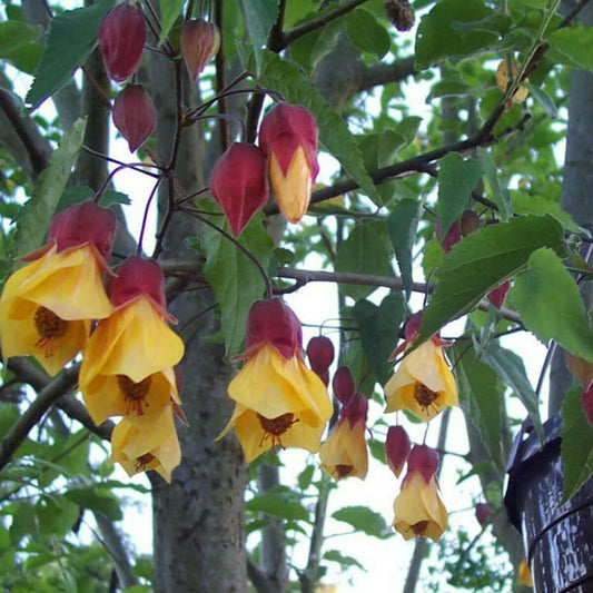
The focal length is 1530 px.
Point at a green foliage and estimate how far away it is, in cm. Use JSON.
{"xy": [47, 193], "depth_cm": 48.3}
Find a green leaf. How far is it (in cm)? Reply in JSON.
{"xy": [318, 108], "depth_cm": 51.1}
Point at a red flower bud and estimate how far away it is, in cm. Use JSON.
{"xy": [290, 156], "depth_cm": 49.2}
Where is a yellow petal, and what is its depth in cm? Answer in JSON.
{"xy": [280, 387], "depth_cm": 49.3}
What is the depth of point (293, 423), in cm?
51.1
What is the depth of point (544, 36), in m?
0.627
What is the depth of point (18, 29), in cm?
76.0
